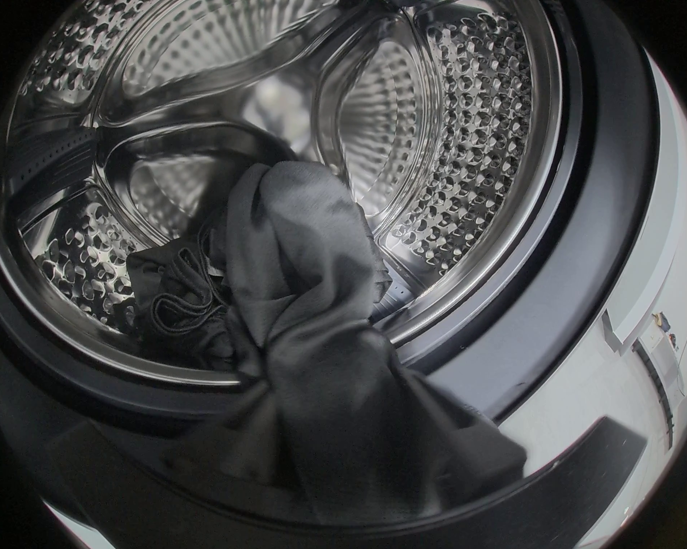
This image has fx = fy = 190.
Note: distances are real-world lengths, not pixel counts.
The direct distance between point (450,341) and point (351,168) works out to 9.4 inches.
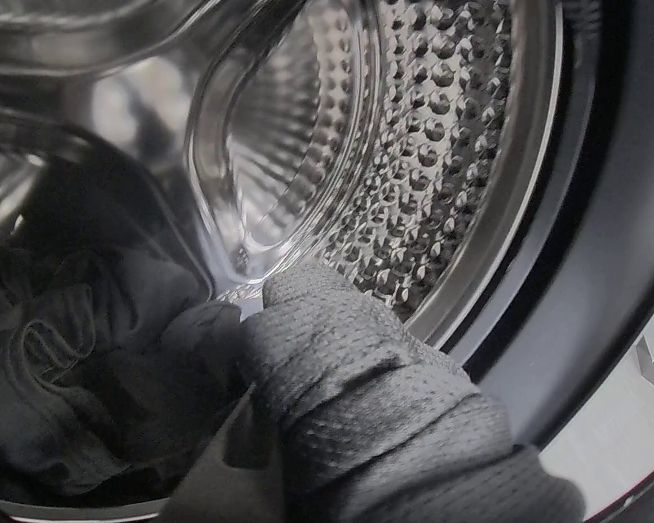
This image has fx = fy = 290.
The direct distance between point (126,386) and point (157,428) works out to 1.3 inches.
